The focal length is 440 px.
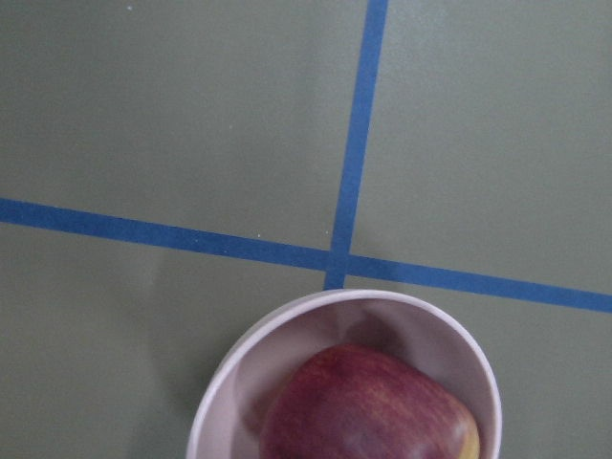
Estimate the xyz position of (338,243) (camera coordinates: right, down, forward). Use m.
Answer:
(0.016, 0.006, 0.216)

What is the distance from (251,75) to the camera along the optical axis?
20.3cm

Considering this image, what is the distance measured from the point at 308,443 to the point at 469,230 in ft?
0.43

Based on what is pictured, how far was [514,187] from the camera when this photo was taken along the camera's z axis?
233mm

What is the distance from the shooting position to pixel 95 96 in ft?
0.63

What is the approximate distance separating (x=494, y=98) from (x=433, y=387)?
14.7cm

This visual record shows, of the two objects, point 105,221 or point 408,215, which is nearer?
point 105,221

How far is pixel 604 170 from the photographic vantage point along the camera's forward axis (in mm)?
244

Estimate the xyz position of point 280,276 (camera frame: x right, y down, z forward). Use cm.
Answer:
(-1.2, 2.2, 21.1)

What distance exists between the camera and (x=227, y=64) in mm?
201

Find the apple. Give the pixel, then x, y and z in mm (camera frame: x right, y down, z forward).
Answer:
(368, 406), at (24, 66, 167)

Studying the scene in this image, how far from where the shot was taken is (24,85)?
18.5 centimetres

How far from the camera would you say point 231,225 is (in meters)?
0.20

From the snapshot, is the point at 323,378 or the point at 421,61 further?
the point at 421,61

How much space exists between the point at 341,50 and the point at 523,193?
0.12 metres

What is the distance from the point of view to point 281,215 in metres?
0.21

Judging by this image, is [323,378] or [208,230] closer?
[323,378]

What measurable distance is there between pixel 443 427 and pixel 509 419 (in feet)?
0.30

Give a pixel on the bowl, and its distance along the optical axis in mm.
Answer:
[223, 386], 198 mm
